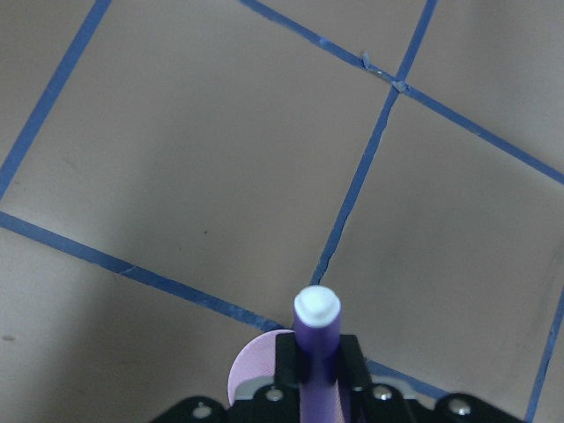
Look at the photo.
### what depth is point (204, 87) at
around 33 centimeters

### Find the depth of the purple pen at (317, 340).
around 13 centimeters

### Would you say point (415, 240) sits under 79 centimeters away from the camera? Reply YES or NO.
YES

